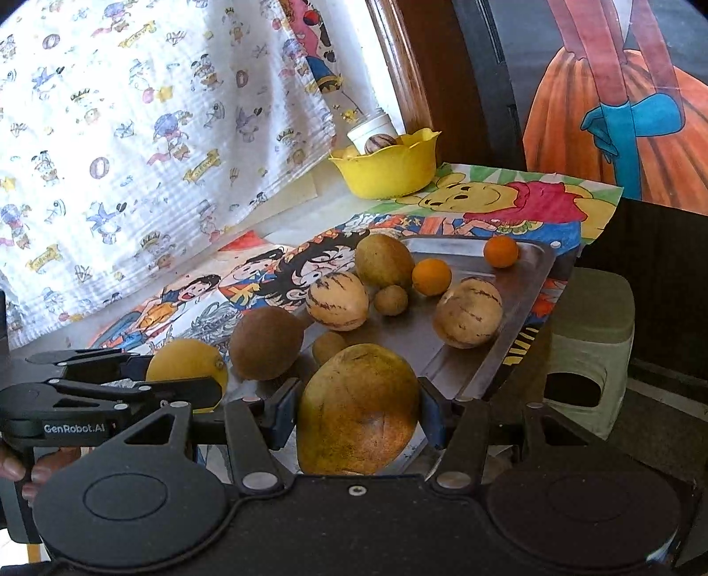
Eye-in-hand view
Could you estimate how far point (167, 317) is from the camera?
Looks like 43.2 centimeters.
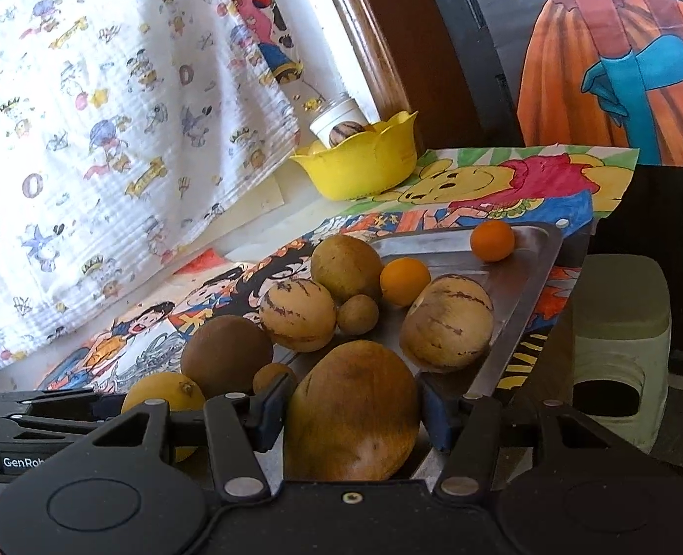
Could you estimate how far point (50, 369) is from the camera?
Looks like 41.8 centimeters.
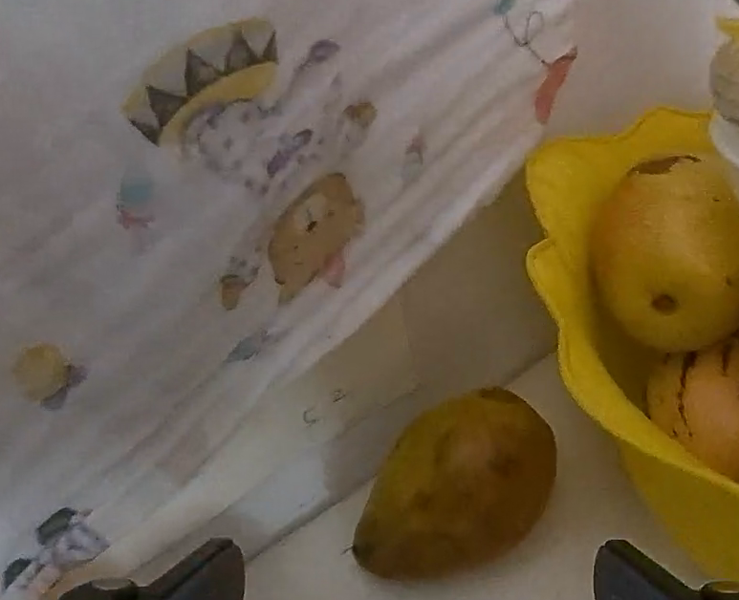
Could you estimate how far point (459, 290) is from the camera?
Looks like 24.9 centimeters.
